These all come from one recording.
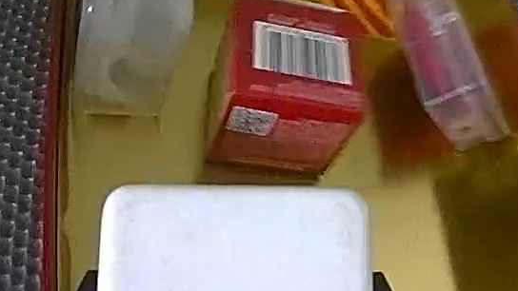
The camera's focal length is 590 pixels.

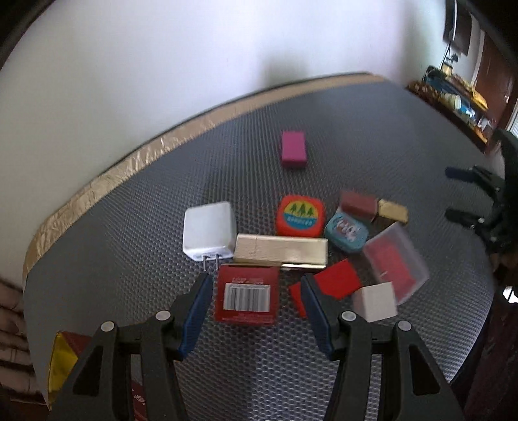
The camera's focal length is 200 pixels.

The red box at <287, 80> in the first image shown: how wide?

approximately 4.5 centimetres

